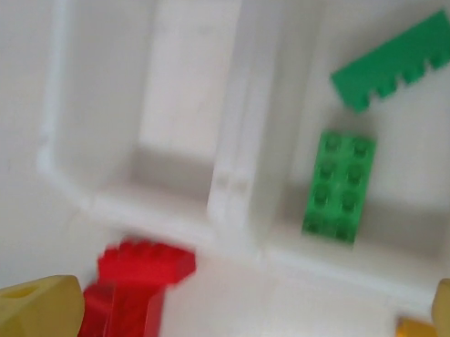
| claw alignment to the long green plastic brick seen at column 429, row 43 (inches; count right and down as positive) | 3.4, -1.9 |
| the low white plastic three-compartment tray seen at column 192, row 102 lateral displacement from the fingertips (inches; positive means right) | -1.9 |
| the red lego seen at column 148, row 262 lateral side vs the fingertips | left |
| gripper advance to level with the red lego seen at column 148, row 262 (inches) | 4.6 |
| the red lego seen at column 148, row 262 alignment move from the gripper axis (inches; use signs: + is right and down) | -2.9, 3.7 |
